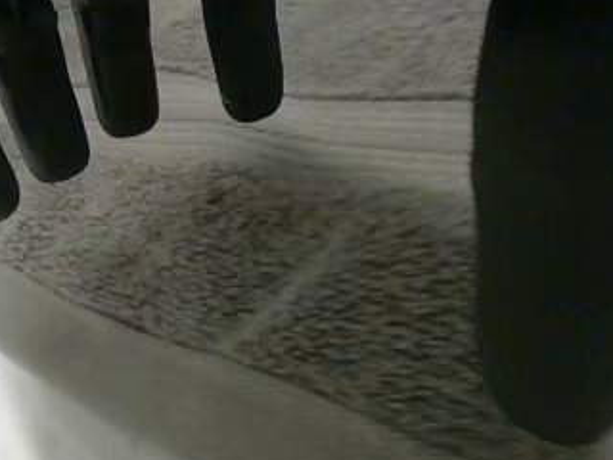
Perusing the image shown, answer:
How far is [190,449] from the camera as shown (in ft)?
0.450

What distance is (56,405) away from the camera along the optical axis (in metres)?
0.161

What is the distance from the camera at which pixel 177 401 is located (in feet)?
0.485

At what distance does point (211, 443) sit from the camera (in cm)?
13.7

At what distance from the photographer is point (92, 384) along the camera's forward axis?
0.162 meters

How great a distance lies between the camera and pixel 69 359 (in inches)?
6.72
